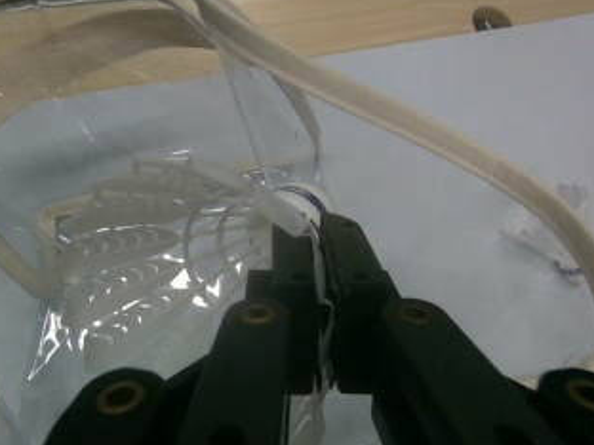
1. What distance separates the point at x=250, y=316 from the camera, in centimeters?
7.4
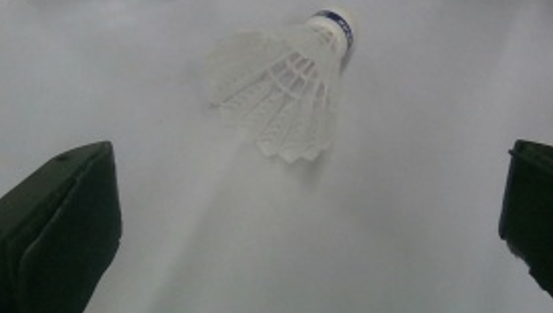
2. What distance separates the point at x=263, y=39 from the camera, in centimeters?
22.6
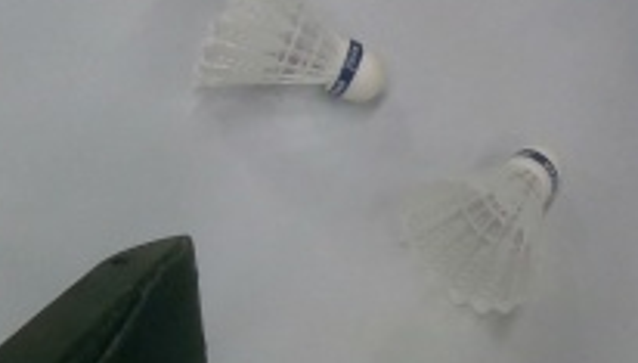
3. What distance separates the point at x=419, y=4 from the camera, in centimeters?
35.0
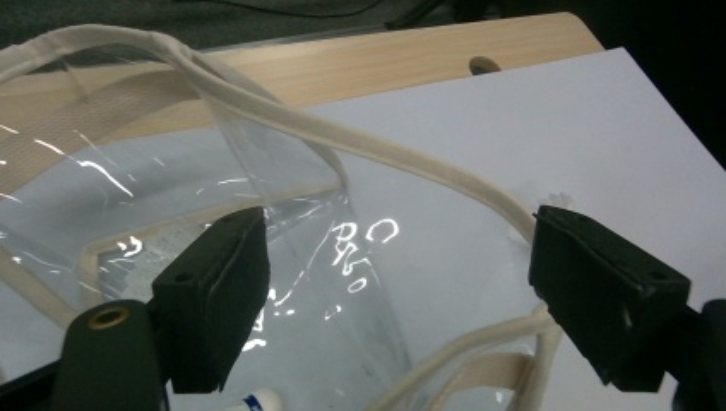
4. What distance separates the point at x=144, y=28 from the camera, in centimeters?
115.0
